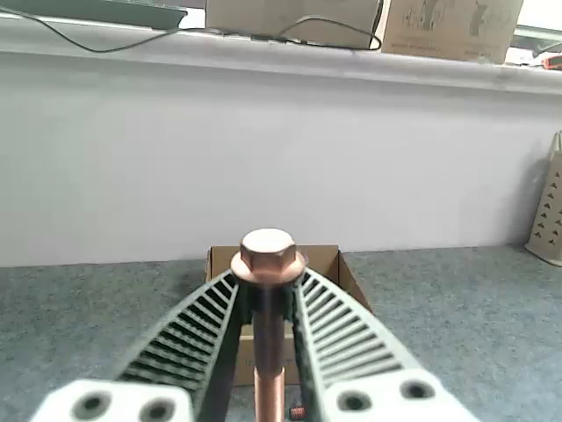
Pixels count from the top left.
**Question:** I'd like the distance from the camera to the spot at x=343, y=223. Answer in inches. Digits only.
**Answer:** 21.9

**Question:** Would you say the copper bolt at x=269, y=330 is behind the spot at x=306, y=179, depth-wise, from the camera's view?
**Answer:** no

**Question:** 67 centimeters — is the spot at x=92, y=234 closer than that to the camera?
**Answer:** yes

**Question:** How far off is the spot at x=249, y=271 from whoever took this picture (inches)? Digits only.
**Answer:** 4.7

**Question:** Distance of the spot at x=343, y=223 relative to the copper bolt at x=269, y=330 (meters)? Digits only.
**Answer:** 0.442

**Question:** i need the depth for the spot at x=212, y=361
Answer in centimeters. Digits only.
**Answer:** 8.8

